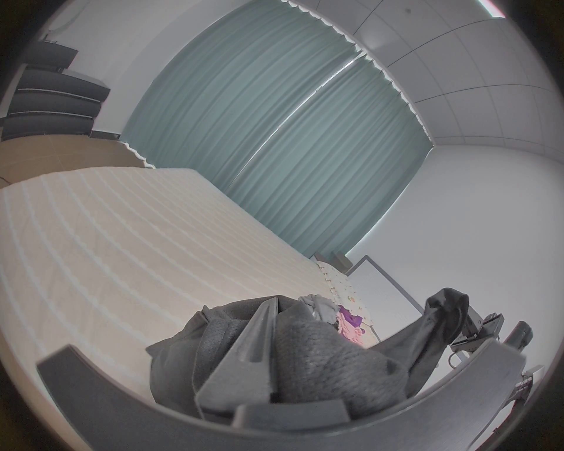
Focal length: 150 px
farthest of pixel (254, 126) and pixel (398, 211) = Pixel (398, 211)
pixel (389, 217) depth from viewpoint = 1.70 meters
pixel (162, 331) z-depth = 0.22 meters
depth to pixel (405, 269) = 1.15 meters
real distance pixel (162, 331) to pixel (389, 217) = 2.23 meters
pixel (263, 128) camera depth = 1.41 meters
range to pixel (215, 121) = 1.33 meters
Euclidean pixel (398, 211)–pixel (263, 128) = 1.87 meters
